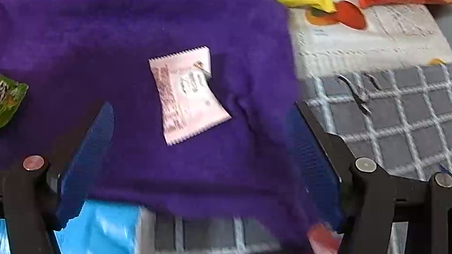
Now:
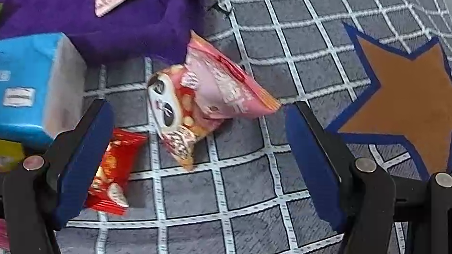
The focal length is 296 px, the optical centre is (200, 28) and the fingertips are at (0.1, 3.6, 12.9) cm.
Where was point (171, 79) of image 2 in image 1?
out of view
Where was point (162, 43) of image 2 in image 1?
[272, 221]
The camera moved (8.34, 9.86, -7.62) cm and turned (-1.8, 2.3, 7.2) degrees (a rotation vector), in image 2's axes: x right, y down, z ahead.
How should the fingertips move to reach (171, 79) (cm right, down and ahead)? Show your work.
Match in image 1: out of view, so can't triangulate
Estimated depth ≈ 18.8 cm
Right of the camera = (x - centre x) · depth / focal length = (171 - 200) · 18.8 / 296 = -1.8 cm
Down from the camera = (y - centre y) · depth / focal length = (79 - 28) · 18.8 / 296 = 3.2 cm
Offset = (right, down, depth) - fingertips = (-1.8, 3.2, 18.8) - (0.1, 3.6, 12.9) = (-1.9, -0.4, 5.9) cm
Between the fingers? no
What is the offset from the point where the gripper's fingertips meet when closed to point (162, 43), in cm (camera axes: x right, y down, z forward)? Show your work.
Match in image 1: (272, 221)
Lens distortion: too large to triangulate
Estimated depth ≈ 23.8 cm
Right of the camera = (x - centre x) · depth / focal length = (162 - 200) · 23.8 / 296 = -3.1 cm
Down from the camera = (y - centre y) · depth / focal length = (43 - 28) · 23.8 / 296 = 1.2 cm
Offset = (right, down, depth) - fingertips = (-3.1, 1.2, 23.8) - (0.1, 3.6, 12.9) = (-3.2, -2.4, 10.9) cm
Between the fingers? no
